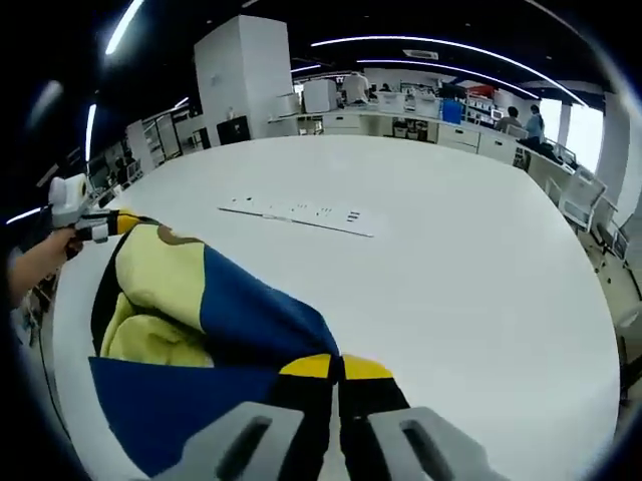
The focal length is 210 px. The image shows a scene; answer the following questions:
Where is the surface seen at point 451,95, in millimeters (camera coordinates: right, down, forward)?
(2944, -3933, 3417)

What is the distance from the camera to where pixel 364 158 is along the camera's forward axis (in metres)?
0.486

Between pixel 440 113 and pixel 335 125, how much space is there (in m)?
1.080

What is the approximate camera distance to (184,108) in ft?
12.112

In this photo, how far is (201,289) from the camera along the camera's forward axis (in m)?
0.116

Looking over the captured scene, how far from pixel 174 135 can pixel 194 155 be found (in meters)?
5.595

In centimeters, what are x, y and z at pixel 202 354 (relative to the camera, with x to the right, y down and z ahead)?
(-10.8, 8.2, 13.9)

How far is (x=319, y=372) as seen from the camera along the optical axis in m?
0.089

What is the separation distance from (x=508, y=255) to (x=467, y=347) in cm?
15.9

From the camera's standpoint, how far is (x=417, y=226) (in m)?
0.263

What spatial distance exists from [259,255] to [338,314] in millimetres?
126

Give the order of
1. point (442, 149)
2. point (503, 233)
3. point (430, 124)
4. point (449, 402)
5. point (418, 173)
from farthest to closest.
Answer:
point (430, 124), point (442, 149), point (418, 173), point (503, 233), point (449, 402)

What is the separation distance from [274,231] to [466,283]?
245mm

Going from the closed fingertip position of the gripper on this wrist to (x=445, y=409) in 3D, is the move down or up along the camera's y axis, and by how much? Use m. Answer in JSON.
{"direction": "down", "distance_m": 0.055}

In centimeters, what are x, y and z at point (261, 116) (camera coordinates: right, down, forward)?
(-89.1, -177.2, 215.4)

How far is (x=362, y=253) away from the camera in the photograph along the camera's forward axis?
0.234m

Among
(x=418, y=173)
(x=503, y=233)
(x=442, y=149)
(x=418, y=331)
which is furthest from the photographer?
(x=442, y=149)

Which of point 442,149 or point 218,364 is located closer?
point 218,364

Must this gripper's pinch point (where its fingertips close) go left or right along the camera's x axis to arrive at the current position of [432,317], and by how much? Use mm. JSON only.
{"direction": "right", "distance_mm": 78}

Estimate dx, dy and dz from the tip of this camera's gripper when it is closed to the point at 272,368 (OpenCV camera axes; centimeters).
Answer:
(-5.3, 2.4, 0.3)

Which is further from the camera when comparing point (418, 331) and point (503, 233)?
point (503, 233)

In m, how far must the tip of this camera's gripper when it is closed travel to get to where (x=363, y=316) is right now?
0.050

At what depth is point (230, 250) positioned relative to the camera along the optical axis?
259 mm

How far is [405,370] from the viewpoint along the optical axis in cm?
13.5

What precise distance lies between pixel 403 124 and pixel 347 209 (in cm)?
450.3

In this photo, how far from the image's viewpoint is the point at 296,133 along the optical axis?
9.025 feet
